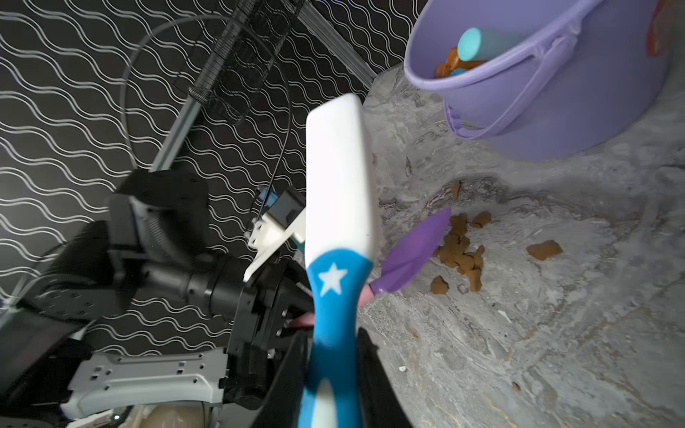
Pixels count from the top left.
What's the distance to the spot at pixel x=515, y=294 from the camera position (centimeters)? Answer: 26.3 cm
Need to know the nearer one: the spot at pixel x=483, y=199 or the spot at pixel x=426, y=82. Answer: the spot at pixel x=426, y=82
Estimate the distance that separates the spot at pixel x=530, y=292 and the brush near x=338, y=178. (in centimeters) Answer: 26.9 cm
I'd like the distance from the camera to the brush near x=338, y=178. (in centimeters) Answer: 11.5 cm
I'd like the distance from the camera to the spot at pixel x=427, y=382. (in centimeters) Answer: 29.6 cm
